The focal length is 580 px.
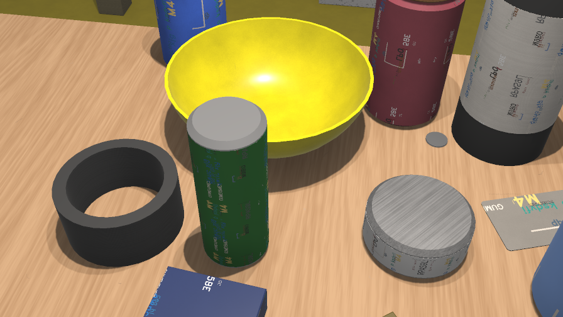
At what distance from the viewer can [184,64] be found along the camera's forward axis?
57.2cm

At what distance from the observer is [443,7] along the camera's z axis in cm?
48.6

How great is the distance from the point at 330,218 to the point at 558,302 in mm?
183

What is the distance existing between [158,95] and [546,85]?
1.223ft

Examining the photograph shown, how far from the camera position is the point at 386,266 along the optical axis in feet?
1.488

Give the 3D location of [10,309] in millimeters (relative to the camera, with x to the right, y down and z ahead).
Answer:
(-200, 111, 431)

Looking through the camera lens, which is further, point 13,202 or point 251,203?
point 13,202

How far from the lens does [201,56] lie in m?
0.591

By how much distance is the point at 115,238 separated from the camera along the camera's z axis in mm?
434

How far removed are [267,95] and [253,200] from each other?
22.2 cm

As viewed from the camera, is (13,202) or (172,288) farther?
(13,202)

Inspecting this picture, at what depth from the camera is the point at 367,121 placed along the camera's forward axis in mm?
586

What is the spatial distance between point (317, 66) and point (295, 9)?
2.028 m

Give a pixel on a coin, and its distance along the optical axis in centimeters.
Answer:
(436,139), 56.4 centimeters

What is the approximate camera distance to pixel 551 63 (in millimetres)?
461

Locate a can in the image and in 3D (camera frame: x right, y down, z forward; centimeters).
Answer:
[230, 178], at (-3.3, 1.3, 38.4)

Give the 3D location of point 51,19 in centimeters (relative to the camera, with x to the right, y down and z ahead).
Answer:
(-28.5, -17.2, 72.2)

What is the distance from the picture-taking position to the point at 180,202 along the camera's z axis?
478 millimetres

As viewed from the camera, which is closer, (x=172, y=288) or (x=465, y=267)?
(x=172, y=288)
